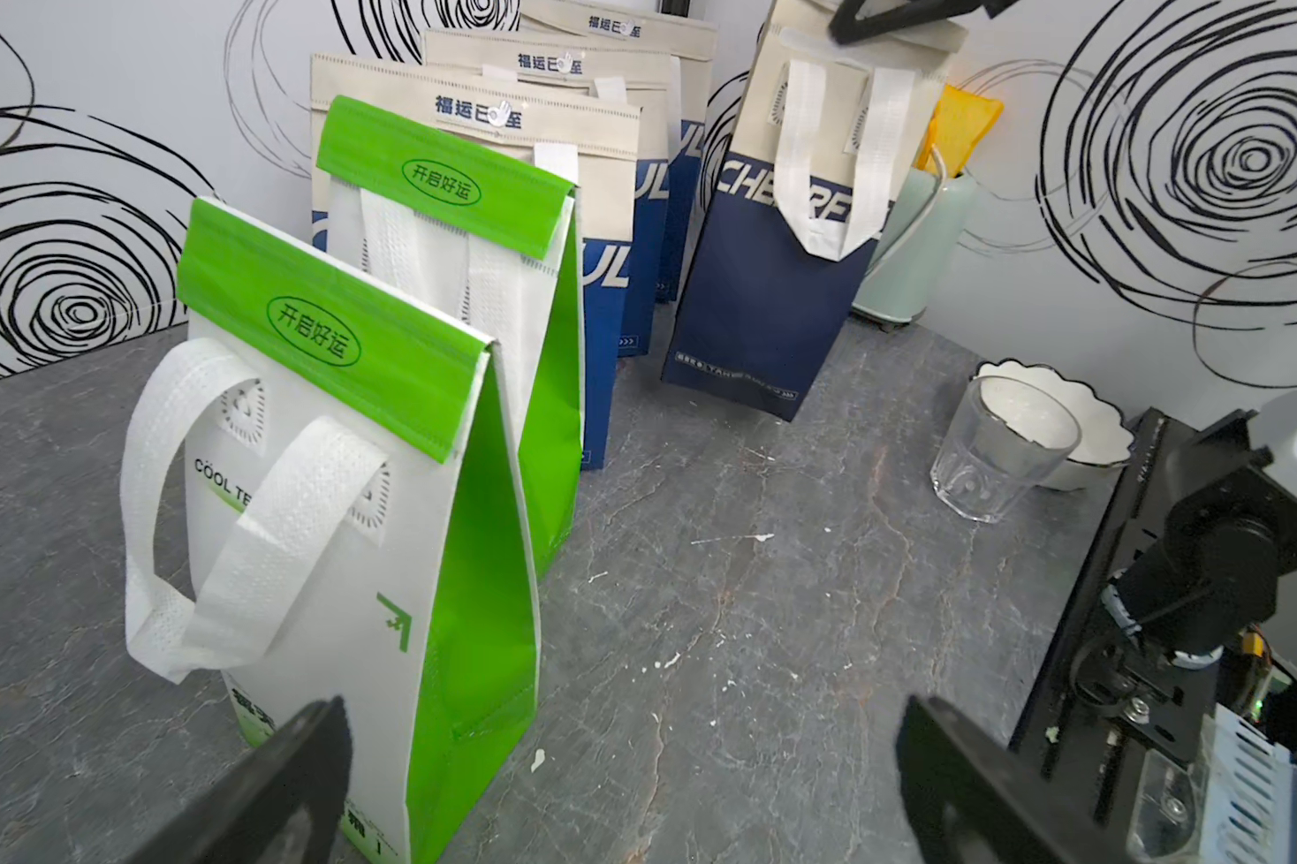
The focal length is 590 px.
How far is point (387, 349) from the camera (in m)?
0.16
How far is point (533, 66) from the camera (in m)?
0.47
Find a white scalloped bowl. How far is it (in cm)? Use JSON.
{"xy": [1100, 455], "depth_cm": 51.4}
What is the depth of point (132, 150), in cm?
52.4
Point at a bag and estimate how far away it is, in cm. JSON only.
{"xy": [329, 396], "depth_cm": 17.2}
